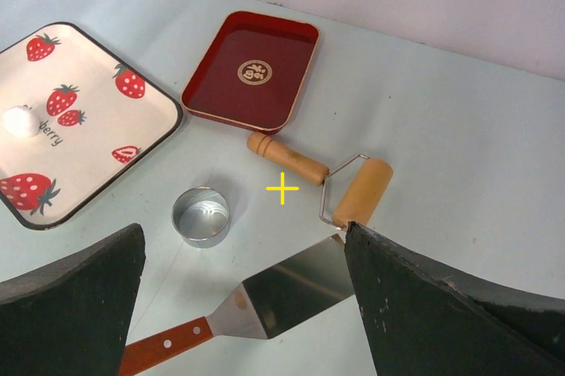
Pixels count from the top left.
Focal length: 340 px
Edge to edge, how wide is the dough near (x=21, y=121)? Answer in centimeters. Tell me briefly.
The breadth of the dough near (x=21, y=121) is about 5.2 centimeters.
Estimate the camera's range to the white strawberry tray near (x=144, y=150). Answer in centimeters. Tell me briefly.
The estimated depth of the white strawberry tray near (x=144, y=150) from the camera is 48.5 centimeters.
